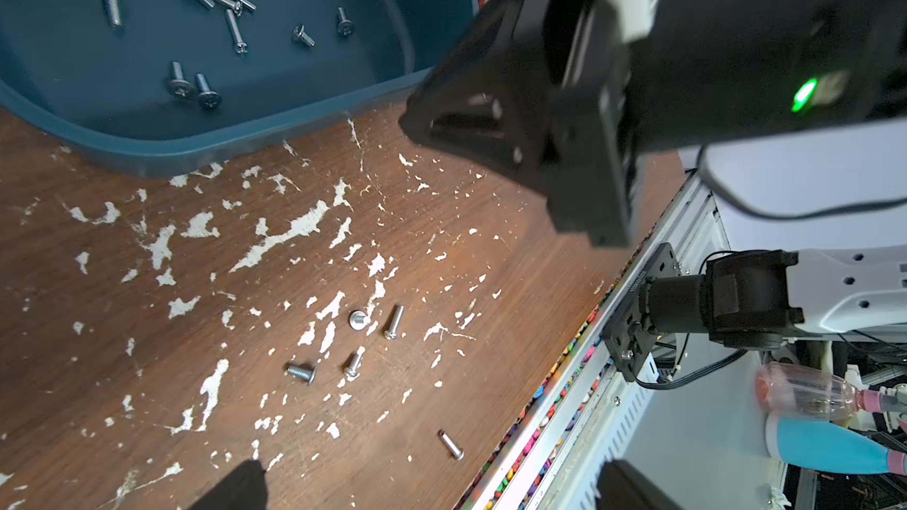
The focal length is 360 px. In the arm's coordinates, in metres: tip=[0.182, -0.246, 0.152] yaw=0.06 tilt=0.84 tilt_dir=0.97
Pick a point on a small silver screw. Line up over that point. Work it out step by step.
Small silver screw: pixel (295, 370)
Spot straight below the gripper: (295, 403)
Error right in the image ~ -0.002 m
Error up in the image ~ 0.018 m
Image right, in the arm's axes = (cos(yaw), sin(yaw)) = (cos(0.06), sin(0.06)) = (0.998, 0.060)
Image up, in the arm's axes = (-sin(yaw), cos(yaw)) = (-0.060, 0.998)
Move = error right * image right + error up * image up = -0.002 * (0.998, 0.060) + 0.018 * (-0.060, 0.998) = (-0.003, 0.018) m
New position = tip + move = (0.182, -0.246) + (-0.003, 0.018) = (0.179, -0.228) m
Length of the move = sqrt((-0.003)**2 + 0.018**2) = 0.018 m
Lined up already (within 0.02 m)? 0.018 < 0.02, so yes
